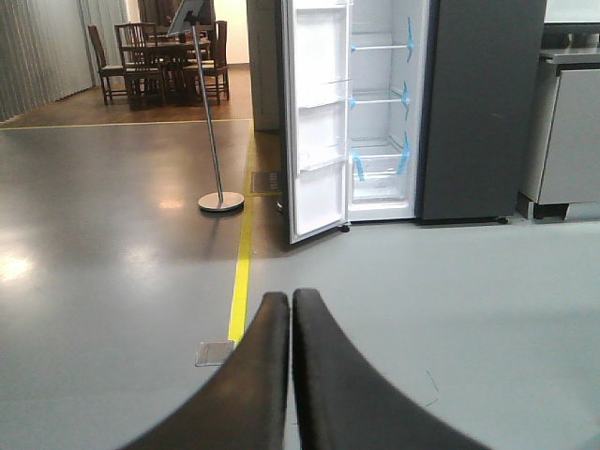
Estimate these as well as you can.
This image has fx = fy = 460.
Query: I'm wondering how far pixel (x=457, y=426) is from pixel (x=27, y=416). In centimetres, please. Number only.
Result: 117.0
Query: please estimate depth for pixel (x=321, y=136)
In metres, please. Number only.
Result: 2.005
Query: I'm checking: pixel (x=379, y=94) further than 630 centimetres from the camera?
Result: No.
